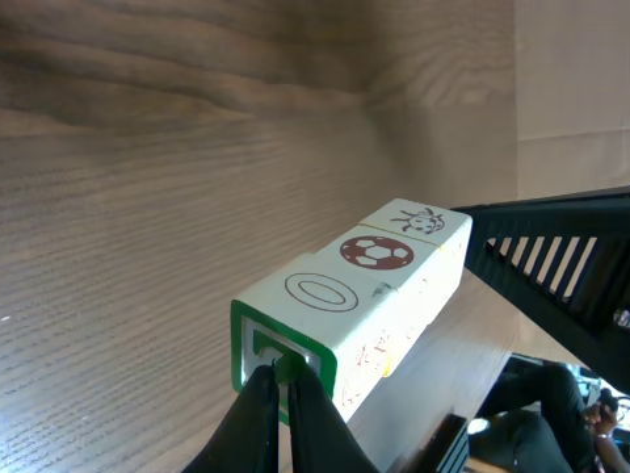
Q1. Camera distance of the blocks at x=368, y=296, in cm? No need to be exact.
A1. roughly 10 cm

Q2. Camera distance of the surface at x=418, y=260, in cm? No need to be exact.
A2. roughly 12 cm

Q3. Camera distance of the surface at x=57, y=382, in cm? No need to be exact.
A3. roughly 17 cm

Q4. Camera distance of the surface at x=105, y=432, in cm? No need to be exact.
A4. roughly 19 cm

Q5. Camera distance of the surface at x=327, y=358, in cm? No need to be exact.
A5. roughly 9 cm

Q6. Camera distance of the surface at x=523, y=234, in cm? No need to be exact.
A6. roughly 15 cm

